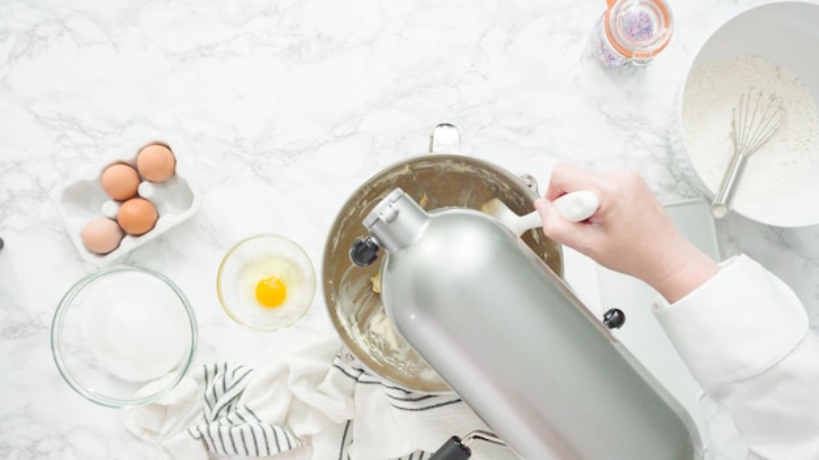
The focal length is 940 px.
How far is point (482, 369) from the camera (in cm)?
77.2
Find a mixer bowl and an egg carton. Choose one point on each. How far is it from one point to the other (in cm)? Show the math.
Mixer bowl: pixel (357, 280), depth ≈ 100.4 cm
Egg carton: pixel (100, 204), depth ≈ 104.9 cm
Difference across the image ≈ 30.3 cm
Depth difference = 104.9 - 100.4 = 4.5 cm
Total distance = √(difference across the image² + depth difference²) = √(30.3² + 4.5²) = 30.6 cm
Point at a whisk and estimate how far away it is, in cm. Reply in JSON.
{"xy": [747, 140], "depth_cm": 104.7}
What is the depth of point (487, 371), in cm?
77.1
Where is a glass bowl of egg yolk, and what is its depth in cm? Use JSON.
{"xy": [266, 282], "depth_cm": 106.6}
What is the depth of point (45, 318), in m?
1.058
